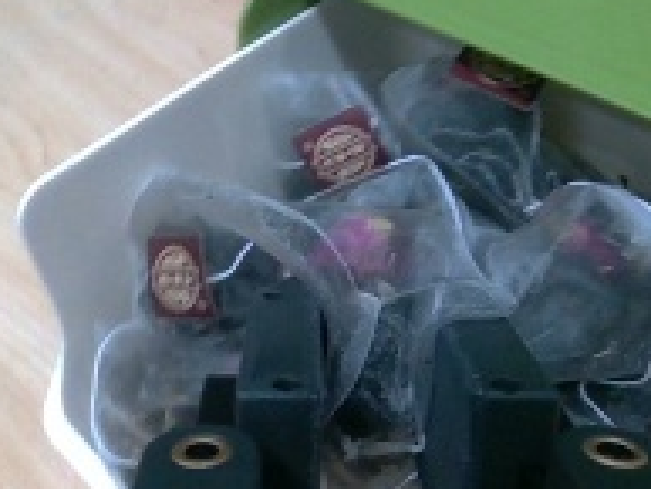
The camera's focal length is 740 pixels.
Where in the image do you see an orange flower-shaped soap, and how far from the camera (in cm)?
No orange flower-shaped soap in view, so I can't say.
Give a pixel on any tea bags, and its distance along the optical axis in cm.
588,264, 14.8 centimeters
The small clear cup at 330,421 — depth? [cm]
I'd need a view that shows the small clear cup, and this one doesn't.
